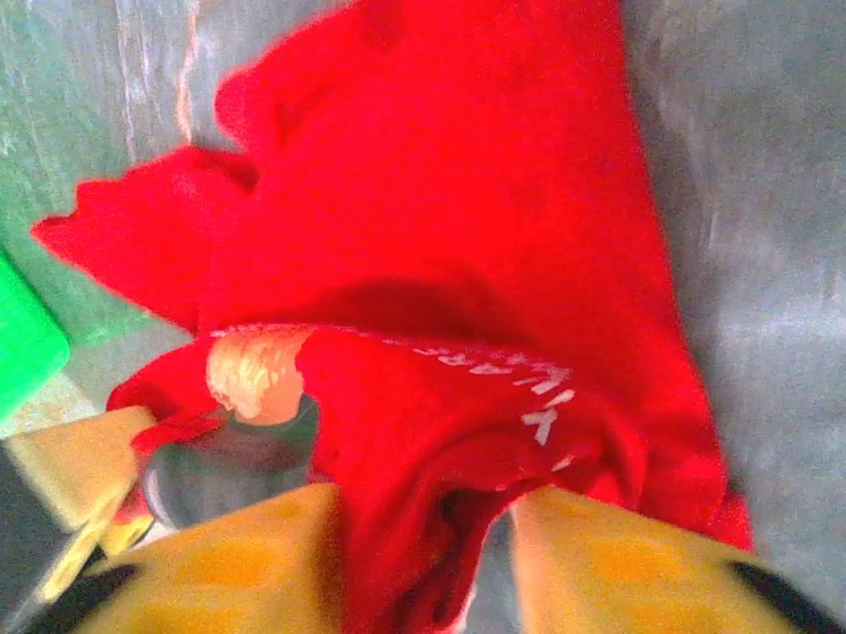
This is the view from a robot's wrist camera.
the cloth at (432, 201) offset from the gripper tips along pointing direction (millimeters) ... 42
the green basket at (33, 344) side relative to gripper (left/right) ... left
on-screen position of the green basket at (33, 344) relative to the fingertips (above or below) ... above
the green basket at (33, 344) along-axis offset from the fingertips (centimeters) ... 27.8
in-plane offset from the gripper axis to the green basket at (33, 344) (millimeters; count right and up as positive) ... (-307, -123)
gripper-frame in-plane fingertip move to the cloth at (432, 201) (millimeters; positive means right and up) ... (1, 45)
